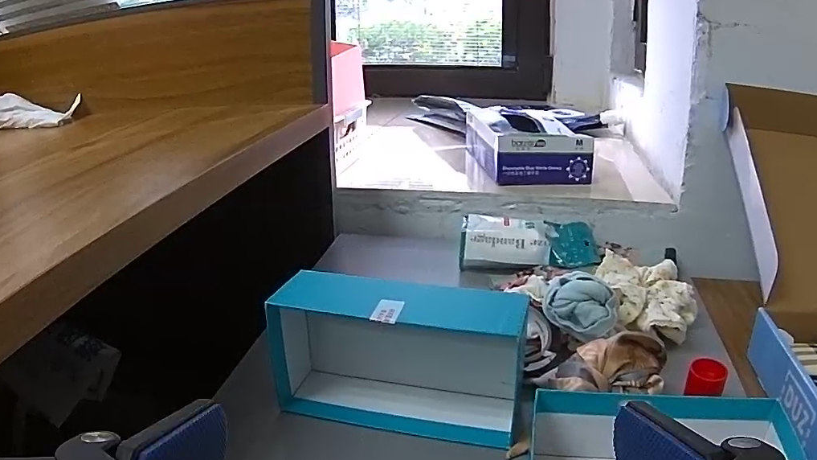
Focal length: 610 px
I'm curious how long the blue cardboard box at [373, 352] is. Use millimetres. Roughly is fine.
174mm
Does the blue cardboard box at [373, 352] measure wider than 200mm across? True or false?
false
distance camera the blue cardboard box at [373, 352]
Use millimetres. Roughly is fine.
435mm
